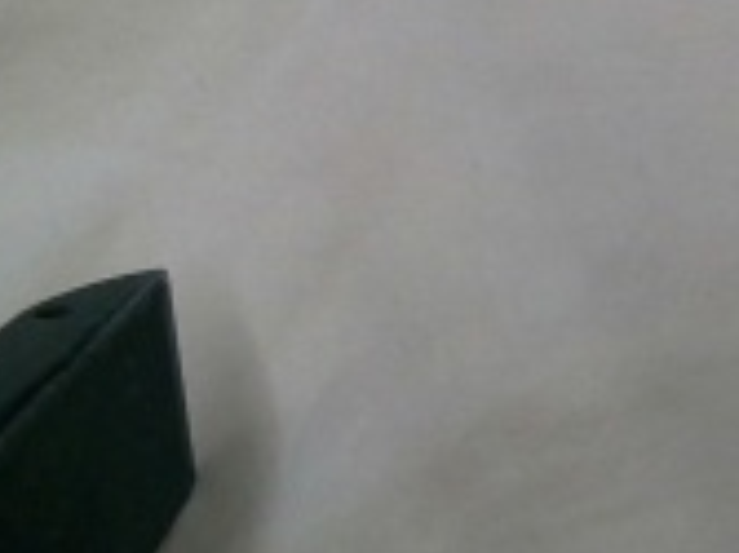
The spot at pixel column 683, row 50 and the spot at pixel column 227, row 258: distance in cm? A rough figure will do.
6 centimeters

What's the depth to the spot at pixel column 683, row 50 in cm? A rough figure will do.
12 centimeters

What's the distance from my viewpoint to the spot at pixel column 736, row 334 in cm? A rough figure will do.
10 centimeters

